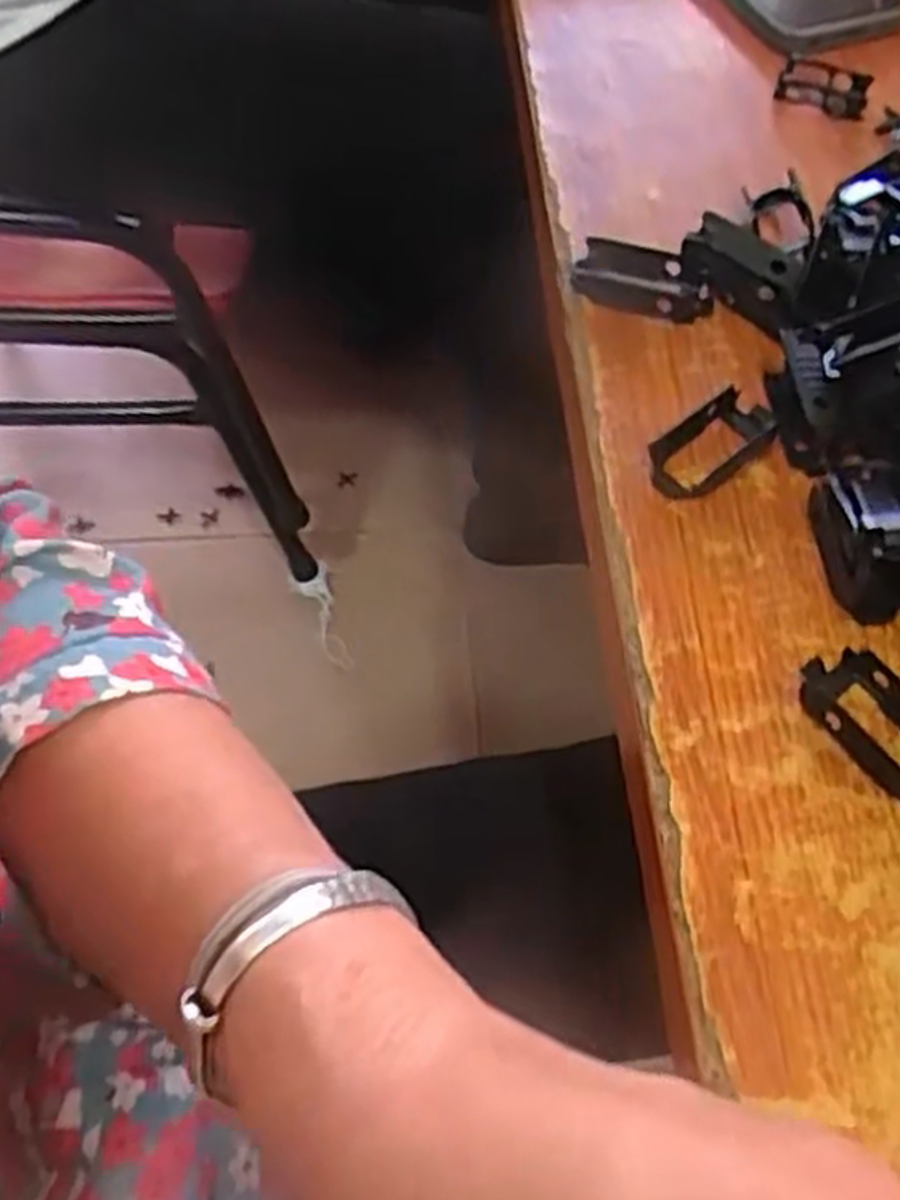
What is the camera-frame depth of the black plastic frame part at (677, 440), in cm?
34.4
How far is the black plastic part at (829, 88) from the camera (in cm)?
46.4
